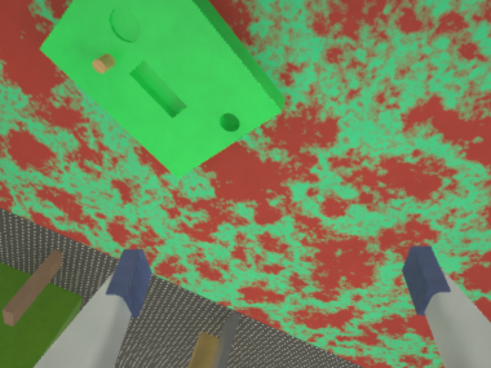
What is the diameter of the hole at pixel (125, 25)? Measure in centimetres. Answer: 2 cm
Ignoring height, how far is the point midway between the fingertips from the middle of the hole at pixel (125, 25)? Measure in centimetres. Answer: 13 cm
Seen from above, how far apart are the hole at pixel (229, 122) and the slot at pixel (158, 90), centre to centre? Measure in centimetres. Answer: 6 cm
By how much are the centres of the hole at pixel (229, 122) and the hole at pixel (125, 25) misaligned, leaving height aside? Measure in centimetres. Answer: 9 cm
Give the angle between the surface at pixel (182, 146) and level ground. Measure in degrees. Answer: 0°
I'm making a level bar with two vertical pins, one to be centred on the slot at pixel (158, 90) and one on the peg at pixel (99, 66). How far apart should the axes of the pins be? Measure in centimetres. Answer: 4 cm
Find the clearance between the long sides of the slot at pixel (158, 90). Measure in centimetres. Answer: 2 cm
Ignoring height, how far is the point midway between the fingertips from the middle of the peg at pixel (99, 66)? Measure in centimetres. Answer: 15 cm
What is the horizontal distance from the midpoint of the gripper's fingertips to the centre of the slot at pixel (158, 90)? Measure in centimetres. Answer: 11 cm
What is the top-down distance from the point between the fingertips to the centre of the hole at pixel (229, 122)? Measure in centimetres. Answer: 6 cm
